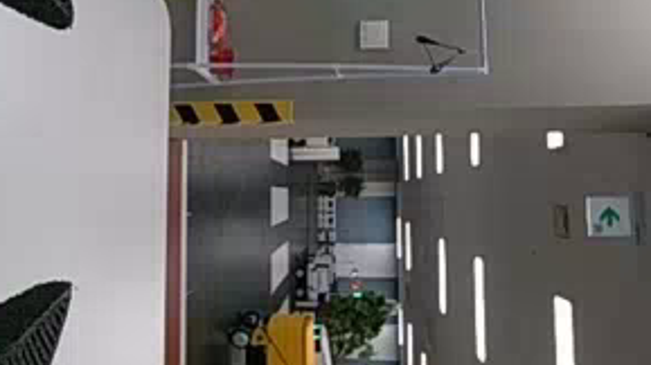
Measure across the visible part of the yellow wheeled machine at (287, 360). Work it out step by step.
Actual span ~ 64.0 cm
Edges: (246, 360), (316, 360)
Apparent span = 316 - 246 = 70 px
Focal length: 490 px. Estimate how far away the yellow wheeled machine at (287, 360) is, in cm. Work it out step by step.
Depth = focal length * actual span / apparent span = 490 * 64.0 / 70 = 448.0 cm
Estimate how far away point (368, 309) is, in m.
9.325
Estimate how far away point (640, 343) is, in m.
2.769
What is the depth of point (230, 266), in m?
4.608
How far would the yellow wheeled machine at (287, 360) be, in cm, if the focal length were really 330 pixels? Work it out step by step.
Depth = focal length * actual span / apparent span = 330 * 64.0 / 70 = 301.7 cm
